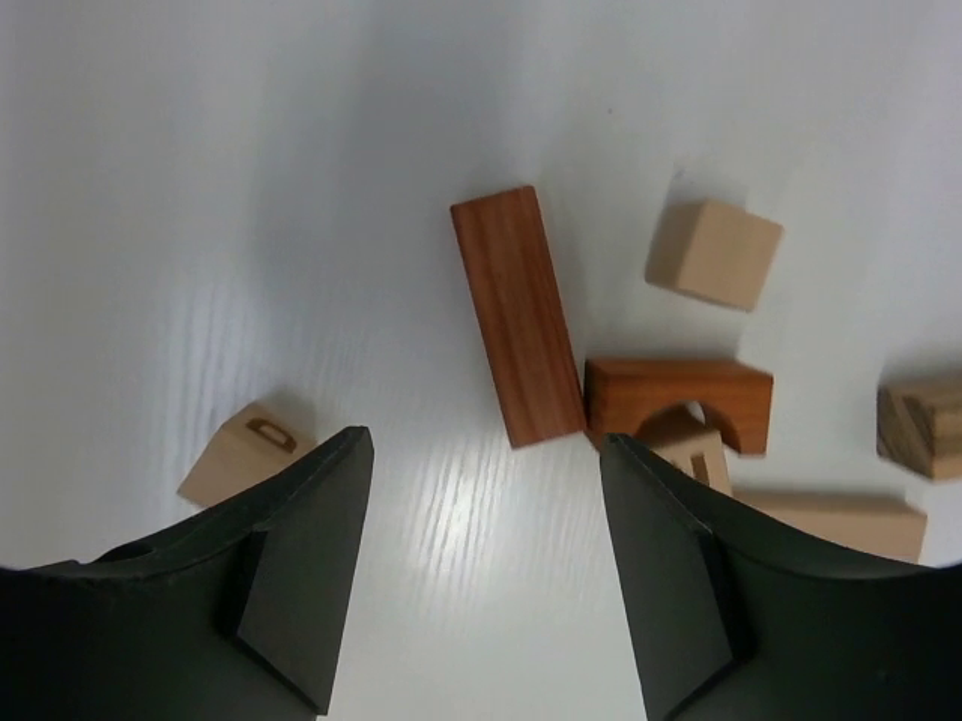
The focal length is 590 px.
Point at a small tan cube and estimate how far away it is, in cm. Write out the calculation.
Location: (713, 251)
Edges: (657, 233), (768, 270)
Span in pixels = sqrt((768 - 657)**2 + (270 - 233)**2) = 117 px
Real span ~ 4.1 cm
Depth = focal length * real span / span in pixels = 590 * 4.1 / 117 = 20.7 cm
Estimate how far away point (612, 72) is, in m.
0.203
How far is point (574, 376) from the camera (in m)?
0.208
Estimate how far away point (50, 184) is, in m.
0.197
